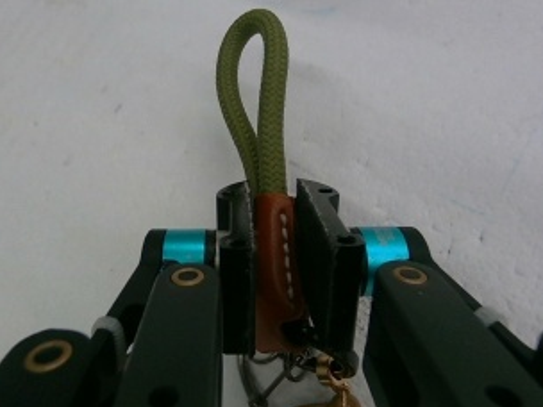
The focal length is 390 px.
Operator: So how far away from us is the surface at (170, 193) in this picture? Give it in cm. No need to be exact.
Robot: Roughly 15 cm.
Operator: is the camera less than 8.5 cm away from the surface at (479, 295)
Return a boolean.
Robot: False
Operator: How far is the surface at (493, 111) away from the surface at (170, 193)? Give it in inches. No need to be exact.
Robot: Roughly 5 in.
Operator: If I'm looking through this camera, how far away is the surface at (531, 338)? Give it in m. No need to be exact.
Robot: Roughly 0.12 m.
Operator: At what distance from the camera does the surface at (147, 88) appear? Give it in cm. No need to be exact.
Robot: Roughly 17 cm.
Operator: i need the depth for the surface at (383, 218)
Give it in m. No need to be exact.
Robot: Roughly 0.13 m.
